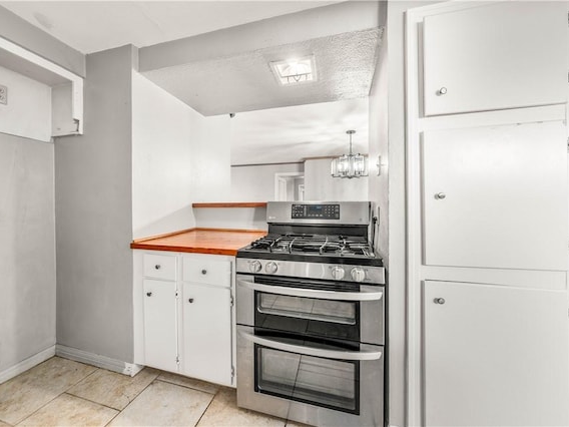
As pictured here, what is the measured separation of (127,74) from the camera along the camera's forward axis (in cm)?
171

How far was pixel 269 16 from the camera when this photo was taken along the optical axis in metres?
1.49

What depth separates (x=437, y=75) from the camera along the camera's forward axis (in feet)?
3.77

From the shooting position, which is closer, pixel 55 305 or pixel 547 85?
pixel 547 85

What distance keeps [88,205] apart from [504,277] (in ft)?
8.07

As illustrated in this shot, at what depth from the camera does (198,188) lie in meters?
2.54

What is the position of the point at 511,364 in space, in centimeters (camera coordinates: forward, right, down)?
(111, 95, 64)

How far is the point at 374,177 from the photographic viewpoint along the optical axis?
184 cm

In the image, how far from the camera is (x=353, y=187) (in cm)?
560

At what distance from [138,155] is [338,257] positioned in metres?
1.50

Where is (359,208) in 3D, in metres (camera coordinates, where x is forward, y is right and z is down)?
(1.90, 0.54, -0.03)

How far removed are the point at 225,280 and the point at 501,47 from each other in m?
1.70

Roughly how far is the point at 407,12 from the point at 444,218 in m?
0.96

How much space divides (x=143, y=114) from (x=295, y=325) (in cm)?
173

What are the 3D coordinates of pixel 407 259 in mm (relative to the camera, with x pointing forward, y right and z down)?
(1227, 576, 215)

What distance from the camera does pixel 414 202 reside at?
1208mm

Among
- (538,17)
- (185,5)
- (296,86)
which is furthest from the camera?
(296,86)

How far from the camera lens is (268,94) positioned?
2117 millimetres

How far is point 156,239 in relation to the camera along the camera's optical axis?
74.3 inches

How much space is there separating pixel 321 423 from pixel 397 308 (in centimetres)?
71

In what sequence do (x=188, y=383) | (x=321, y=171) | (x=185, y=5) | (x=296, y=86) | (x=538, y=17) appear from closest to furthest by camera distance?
(x=538, y=17) → (x=185, y=5) → (x=188, y=383) → (x=296, y=86) → (x=321, y=171)

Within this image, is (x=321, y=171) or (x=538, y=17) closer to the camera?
(x=538, y=17)

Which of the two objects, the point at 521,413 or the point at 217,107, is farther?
the point at 217,107
